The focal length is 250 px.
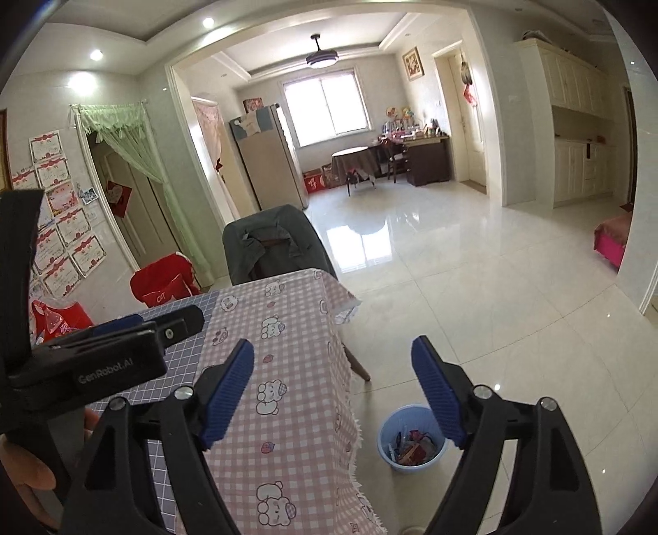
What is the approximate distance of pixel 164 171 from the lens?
1.931m

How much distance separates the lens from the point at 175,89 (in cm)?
154.2

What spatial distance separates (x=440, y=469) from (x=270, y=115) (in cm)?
413.8

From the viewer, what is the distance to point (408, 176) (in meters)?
3.746

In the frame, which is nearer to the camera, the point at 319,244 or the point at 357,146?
the point at 319,244

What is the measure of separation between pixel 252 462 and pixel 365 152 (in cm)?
397.4

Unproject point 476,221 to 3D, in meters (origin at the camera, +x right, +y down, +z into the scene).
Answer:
(1.482, -0.561, 2.250)

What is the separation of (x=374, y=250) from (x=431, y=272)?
2.078ft

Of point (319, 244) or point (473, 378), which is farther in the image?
point (319, 244)

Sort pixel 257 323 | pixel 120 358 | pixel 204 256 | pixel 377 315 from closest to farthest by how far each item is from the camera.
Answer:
pixel 120 358
pixel 257 323
pixel 377 315
pixel 204 256

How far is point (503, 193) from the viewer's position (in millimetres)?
2323

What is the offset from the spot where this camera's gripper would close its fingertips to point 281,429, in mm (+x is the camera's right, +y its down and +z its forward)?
(-86, 226, 242)

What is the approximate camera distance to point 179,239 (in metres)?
2.267

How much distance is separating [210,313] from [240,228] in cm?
68.0

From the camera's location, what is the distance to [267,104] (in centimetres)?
395.4

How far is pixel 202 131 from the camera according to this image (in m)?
2.102

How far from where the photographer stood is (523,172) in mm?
2185

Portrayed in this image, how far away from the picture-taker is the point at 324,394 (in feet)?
1.363

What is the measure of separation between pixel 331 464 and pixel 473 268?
1755mm

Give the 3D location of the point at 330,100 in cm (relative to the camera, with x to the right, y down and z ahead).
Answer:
(-2.4, -340.2, 406.6)

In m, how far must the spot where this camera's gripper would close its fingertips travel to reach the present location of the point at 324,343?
0.406

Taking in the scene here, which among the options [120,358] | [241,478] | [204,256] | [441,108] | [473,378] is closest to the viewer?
[120,358]

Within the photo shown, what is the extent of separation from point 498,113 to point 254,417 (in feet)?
10.246

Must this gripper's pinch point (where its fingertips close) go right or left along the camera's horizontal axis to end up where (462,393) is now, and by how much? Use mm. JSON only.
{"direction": "right", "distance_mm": 47}

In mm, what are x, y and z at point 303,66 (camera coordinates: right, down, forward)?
(-515, -3859, 3449)

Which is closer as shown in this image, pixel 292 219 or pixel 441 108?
pixel 292 219

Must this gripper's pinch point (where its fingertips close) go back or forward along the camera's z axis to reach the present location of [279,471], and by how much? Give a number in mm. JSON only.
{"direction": "forward", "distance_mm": 174}
